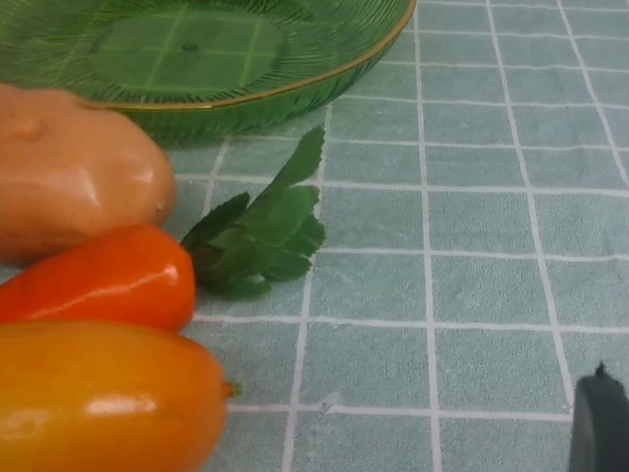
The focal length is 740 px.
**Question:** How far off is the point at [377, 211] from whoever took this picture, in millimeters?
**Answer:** Roughly 328 millimeters from the viewpoint.

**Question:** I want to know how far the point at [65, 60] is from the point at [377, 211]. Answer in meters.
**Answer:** About 0.207 meters.

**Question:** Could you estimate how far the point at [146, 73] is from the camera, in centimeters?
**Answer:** 41.9 centimeters or so.

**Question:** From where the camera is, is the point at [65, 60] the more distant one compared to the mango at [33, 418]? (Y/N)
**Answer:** Y

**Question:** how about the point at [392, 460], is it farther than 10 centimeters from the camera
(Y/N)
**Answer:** Y

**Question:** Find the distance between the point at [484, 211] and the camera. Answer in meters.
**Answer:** I'd estimate 0.325 meters.

